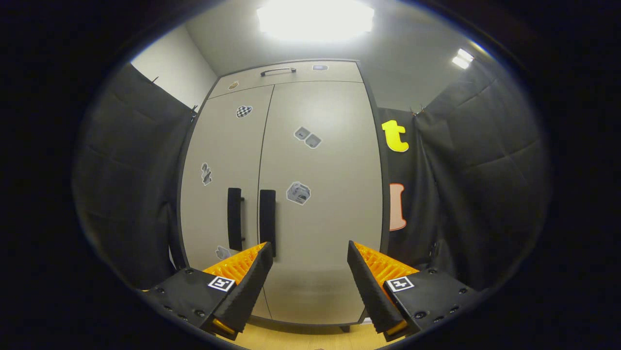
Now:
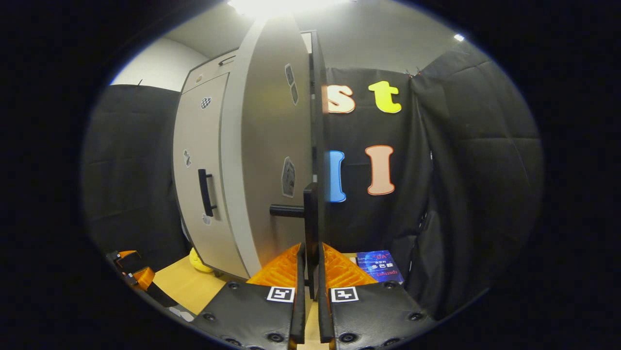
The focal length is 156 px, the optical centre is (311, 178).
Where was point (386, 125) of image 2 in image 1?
[397, 163]
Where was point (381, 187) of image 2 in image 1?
[395, 223]
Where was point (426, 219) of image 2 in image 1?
[436, 247]
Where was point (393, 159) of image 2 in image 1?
[404, 196]
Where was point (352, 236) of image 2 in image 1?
hidden
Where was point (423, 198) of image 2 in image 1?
[431, 229]
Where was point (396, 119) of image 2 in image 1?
[404, 158]
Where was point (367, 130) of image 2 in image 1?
hidden
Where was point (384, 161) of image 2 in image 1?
[397, 198]
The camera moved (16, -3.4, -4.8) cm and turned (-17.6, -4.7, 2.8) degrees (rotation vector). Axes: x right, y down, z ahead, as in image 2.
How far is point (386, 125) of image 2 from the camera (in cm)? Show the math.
Same point in image 1: (397, 163)
Lens distortion: too large to triangulate
Depth by eye ~ 86.0 cm
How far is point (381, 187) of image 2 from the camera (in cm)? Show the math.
Same point in image 1: (395, 223)
Lens distortion: too large to triangulate
Depth by eye ~ 88.9 cm
